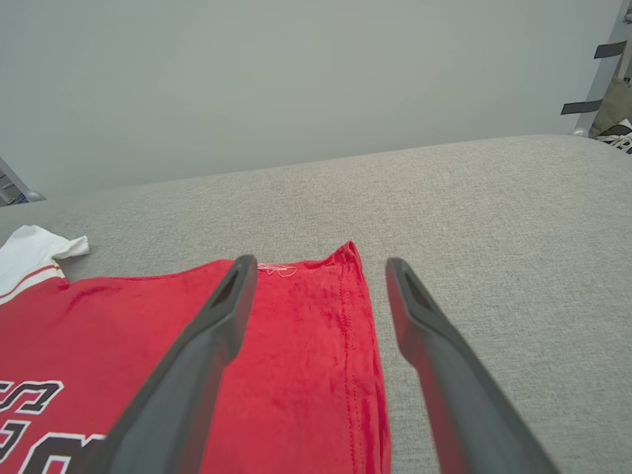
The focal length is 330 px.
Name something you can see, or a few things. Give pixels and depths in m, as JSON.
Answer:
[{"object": "garment", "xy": [296, 329], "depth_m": 0.226}]

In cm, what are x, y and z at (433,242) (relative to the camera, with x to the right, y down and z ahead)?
(9.7, 0.5, 27.0)

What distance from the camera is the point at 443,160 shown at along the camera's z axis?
37.0 cm

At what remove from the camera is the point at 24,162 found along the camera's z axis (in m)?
0.68

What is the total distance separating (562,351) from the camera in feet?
0.64

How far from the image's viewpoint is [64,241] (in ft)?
1.11

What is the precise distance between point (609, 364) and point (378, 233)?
0.567 ft

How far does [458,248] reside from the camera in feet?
0.86

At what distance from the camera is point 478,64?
1.675 feet

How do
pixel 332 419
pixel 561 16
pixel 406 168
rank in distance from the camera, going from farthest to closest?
pixel 561 16, pixel 406 168, pixel 332 419

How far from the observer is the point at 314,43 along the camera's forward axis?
0.50 m

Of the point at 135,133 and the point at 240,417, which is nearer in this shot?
the point at 240,417

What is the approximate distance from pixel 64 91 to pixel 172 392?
726mm

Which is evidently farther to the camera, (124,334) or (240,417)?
(124,334)

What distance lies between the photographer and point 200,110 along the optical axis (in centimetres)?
58.0

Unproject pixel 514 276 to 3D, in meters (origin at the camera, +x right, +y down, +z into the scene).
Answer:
(0.145, 0.029, 0.237)

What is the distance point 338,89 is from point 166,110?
31.4cm

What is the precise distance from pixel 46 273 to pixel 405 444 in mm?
320
